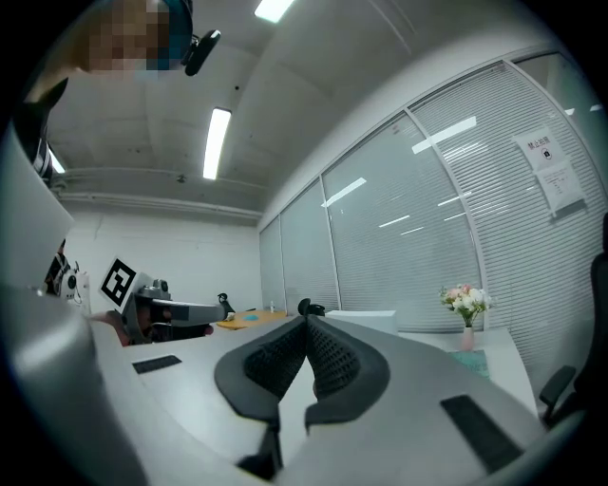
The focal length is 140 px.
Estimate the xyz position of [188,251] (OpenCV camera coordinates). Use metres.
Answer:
(-2.519, 0.168, 2.615)

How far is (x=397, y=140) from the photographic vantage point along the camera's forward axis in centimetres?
95.3

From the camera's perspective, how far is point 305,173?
6.579ft

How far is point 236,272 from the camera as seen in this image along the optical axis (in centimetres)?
301.2

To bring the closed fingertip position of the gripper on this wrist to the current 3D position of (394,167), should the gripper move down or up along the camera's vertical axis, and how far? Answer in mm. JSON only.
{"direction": "up", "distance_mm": 678}

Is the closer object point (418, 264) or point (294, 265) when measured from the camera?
point (418, 264)

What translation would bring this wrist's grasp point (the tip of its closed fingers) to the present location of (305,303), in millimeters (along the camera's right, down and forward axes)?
(11, 475, 1103)

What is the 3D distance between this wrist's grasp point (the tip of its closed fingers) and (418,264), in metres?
1.075

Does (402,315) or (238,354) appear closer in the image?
(238,354)

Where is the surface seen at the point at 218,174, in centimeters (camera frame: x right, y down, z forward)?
(-207.1, -166.9, 296.8)

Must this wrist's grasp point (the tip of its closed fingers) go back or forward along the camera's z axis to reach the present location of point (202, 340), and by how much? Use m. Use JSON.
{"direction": "back", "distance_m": 0.045}

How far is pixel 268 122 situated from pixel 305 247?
7.723 ft

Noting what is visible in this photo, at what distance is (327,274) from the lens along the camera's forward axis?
1.525 metres

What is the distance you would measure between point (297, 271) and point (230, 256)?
1.923 meters

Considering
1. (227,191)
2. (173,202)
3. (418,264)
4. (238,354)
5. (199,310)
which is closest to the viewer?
(238,354)

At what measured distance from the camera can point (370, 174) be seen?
1.176 meters

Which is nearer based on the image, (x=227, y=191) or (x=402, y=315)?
(x=402, y=315)

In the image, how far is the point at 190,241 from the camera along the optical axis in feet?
8.795

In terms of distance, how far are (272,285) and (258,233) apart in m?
1.408

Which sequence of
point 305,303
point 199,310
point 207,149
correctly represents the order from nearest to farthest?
point 199,310
point 305,303
point 207,149

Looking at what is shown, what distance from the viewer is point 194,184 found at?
2807 millimetres

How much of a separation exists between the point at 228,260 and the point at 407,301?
128.22 inches

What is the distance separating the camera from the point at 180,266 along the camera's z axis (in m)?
2.447

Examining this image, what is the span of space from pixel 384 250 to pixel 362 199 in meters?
0.502

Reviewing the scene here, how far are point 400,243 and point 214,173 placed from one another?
2674mm

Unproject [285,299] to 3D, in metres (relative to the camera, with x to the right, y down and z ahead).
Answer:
(-0.313, 0.904, 2.210)

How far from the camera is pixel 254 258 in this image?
3293 millimetres
